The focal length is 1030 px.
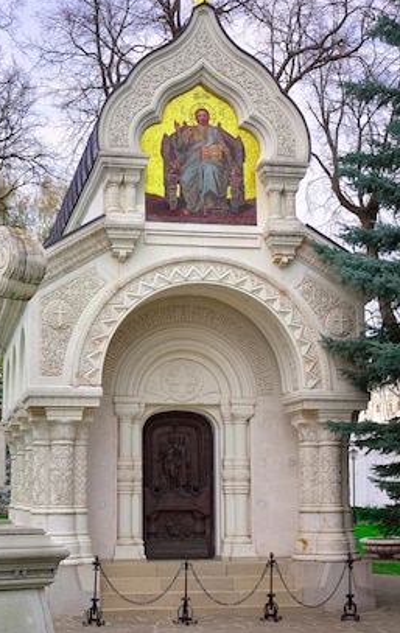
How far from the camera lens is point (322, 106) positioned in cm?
2448

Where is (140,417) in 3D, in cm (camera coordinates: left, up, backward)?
(89, -152, -1550)

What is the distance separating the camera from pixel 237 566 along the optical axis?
1482 centimetres

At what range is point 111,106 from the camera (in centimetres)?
1493

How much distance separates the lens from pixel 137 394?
15502 mm

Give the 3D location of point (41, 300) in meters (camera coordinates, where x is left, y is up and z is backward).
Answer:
(2.18, 0.21, -14.15)

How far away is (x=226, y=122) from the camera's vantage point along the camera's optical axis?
51.4 feet

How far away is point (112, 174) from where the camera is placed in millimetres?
14703

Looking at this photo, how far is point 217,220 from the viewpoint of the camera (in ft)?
49.7

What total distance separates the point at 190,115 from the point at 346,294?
354 cm

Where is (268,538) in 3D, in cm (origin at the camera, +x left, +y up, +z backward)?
(-103, -333, -1550)

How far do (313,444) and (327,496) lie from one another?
2.59 ft

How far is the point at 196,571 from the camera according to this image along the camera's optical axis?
14.7 meters

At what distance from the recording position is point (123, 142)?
1487 cm

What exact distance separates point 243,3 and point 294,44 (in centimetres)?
157

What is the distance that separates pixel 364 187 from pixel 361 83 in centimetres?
154

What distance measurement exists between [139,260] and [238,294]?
1.57m

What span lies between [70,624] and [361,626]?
3.62m
